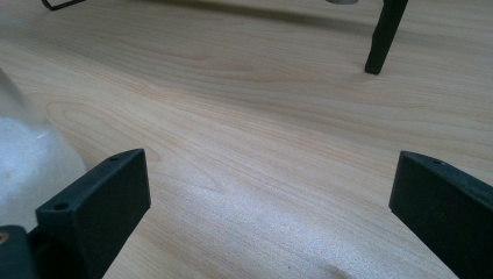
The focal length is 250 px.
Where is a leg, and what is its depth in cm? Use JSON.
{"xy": [384, 35], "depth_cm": 21.9}
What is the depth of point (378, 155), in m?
0.173
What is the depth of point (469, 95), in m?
0.220
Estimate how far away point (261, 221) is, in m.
0.141
